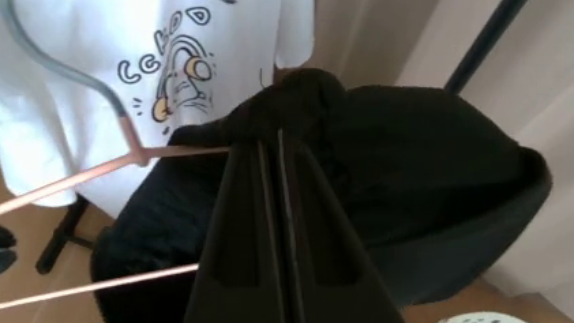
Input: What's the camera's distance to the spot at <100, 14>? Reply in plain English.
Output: The spot at <100, 14> lies at roughly 0.498 m from the camera.
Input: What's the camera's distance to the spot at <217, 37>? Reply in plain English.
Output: The spot at <217, 37> lies at roughly 0.640 m from the camera.
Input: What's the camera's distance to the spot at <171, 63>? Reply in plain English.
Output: The spot at <171, 63> lies at roughly 0.641 m from the camera.
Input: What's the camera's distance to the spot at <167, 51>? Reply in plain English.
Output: The spot at <167, 51> lies at roughly 0.604 m from the camera.
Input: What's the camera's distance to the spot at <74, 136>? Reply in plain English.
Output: The spot at <74, 136> lies at roughly 0.622 m from the camera.
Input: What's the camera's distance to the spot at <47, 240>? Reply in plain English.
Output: The spot at <47, 240> lies at roughly 1.246 m from the camera.
